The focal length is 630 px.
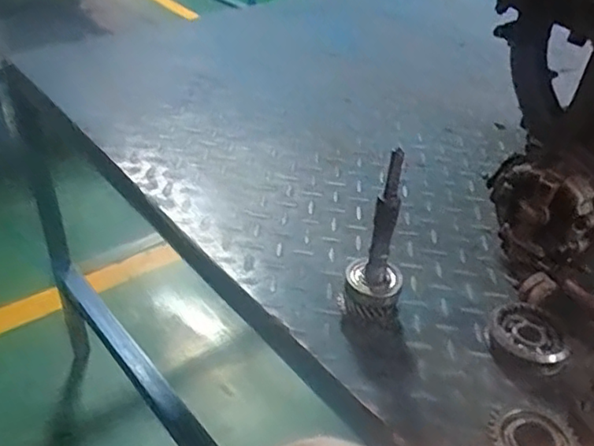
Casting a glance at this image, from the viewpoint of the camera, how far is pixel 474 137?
919 mm

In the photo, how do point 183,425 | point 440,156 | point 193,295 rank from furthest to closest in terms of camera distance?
point 193,295
point 183,425
point 440,156

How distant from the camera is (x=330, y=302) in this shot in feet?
2.048

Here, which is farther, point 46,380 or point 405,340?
point 46,380

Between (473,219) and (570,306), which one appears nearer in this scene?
(570,306)

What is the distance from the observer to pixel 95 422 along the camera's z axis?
142.8 cm

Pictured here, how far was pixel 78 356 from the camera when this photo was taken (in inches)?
59.60

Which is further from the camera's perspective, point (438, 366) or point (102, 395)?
point (102, 395)

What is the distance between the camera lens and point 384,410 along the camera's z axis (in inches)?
20.51

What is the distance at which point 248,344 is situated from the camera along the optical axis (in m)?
1.658

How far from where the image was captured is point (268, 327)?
608mm

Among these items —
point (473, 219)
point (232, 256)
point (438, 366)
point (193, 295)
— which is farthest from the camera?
point (193, 295)

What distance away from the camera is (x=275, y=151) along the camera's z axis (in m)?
0.859

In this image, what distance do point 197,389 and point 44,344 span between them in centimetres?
38.9

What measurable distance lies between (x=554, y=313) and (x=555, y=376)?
0.249ft

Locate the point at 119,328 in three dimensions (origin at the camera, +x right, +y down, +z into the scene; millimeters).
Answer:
(-324, 192, 1146)

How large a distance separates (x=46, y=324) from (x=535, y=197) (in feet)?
4.338

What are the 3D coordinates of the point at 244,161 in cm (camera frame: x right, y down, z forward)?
(-7.1, -8.2, 84.7)

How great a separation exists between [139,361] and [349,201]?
1.920 feet

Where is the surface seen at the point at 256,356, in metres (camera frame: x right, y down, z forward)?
(-0.106, 0.349, 1.641)

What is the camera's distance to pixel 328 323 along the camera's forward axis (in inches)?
23.68

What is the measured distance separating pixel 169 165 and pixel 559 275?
19.42 inches

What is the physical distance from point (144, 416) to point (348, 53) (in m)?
0.907
